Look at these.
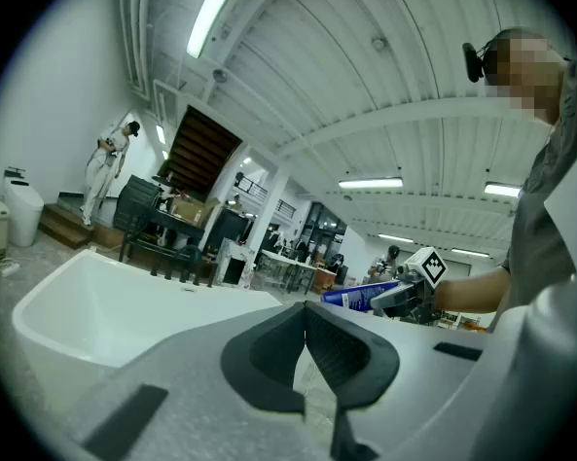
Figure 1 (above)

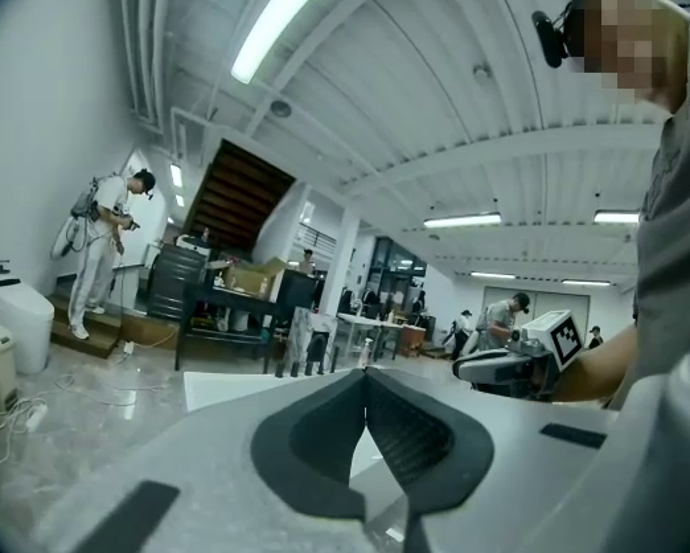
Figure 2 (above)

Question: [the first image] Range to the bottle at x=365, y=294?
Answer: approx. 0.27 m

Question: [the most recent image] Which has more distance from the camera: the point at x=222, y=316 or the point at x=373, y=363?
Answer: the point at x=373, y=363

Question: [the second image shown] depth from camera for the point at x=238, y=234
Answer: approx. 3.79 m

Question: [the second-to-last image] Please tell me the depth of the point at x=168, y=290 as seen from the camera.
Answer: approx. 0.77 m

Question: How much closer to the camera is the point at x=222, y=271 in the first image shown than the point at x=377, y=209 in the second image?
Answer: 1.49 m

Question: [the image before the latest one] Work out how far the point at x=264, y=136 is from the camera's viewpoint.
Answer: approx. 2.61 m

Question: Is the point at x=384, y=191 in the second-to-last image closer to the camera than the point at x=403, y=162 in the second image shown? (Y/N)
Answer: N

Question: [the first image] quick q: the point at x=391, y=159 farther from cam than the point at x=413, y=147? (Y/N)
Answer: Y

